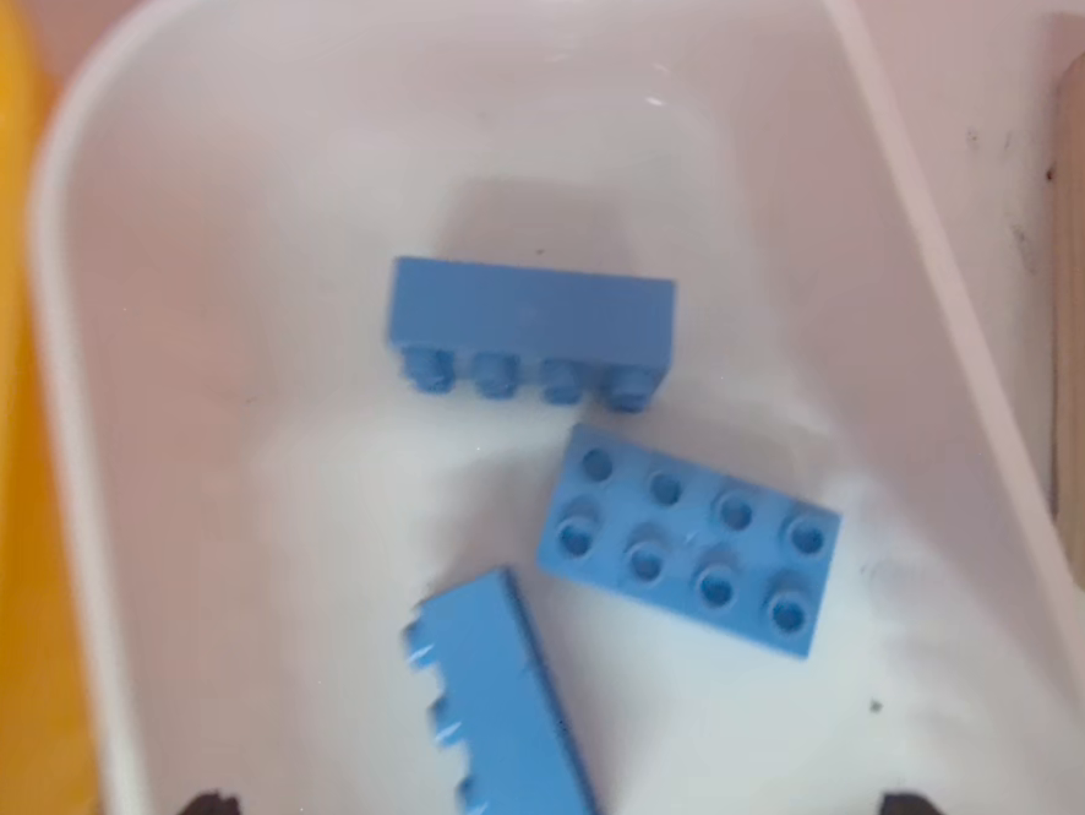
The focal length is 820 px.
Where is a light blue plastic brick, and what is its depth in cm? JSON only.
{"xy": [523, 791], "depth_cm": 16.3}
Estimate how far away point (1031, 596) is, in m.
0.142
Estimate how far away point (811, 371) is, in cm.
20.6
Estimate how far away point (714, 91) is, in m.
0.210
